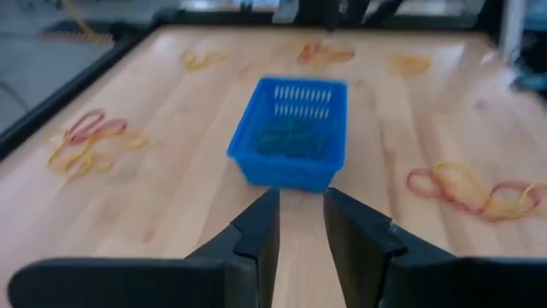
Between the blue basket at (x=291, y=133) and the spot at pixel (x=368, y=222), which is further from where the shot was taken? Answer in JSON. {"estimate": "blue basket at (x=291, y=133)"}
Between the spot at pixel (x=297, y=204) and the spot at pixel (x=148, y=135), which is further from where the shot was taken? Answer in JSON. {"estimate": "spot at pixel (x=148, y=135)"}
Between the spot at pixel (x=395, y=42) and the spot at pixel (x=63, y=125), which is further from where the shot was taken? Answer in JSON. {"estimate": "spot at pixel (x=395, y=42)"}
